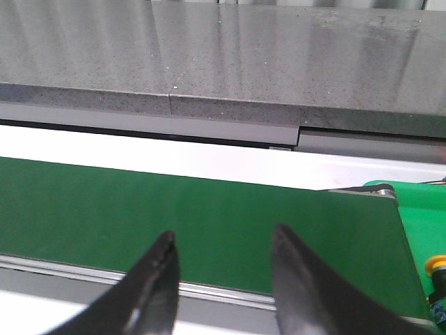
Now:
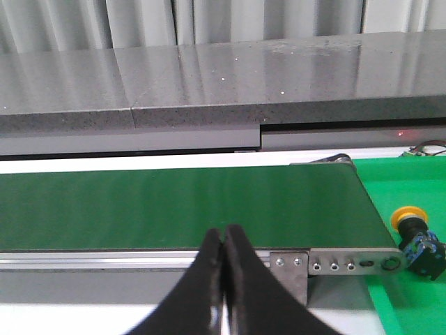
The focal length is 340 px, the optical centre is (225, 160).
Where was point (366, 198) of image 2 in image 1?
[405, 248]
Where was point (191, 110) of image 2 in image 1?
[230, 104]
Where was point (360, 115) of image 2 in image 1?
[410, 129]
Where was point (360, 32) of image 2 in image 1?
[422, 8]
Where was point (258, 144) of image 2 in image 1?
[294, 143]
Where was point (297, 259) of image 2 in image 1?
hidden
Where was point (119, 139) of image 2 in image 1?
[154, 121]
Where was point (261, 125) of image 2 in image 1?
[301, 127]
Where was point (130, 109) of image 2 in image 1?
[168, 95]
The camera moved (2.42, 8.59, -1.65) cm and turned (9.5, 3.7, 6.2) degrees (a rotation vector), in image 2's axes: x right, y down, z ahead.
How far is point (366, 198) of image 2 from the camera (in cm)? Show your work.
Match in image 1: (405, 248)
Lens distortion: small
Without the rotation = (405, 248) rotated by (-9.5, -3.7, -6.2) degrees = (398, 287)
Disparity in y = 287 - 198 = 89 px
Pixels from centre = 287 - 160 = 127 px
Depth = (focal length · move down - pixels from centre · move ahead) / disparity = (340 · 8.59 - 127 · (-1.65)) / 89 = (2920.6 - (-209.55)) / 89 = 3130.15 / 89 = 35.2 cm
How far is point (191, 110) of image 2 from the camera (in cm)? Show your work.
Match in image 1: (230, 104)
Lens distortion: small
Without the rotation = (230, 104) rotated by (-9.5, -3.7, -6.2) degrees = (205, 162)
Disparity in y = 162 - 110 = 52 px
Pixels from centre = 162 - 160 = 2 px
Depth = (focal length · move down - pixels from centre · move ahead) / disparity = (340 · 8.59 - 2 · (-1.65)) / 52 = (2920.6 - (-3.3)) / 52 = 2923.9 / 52 = 56.2 cm
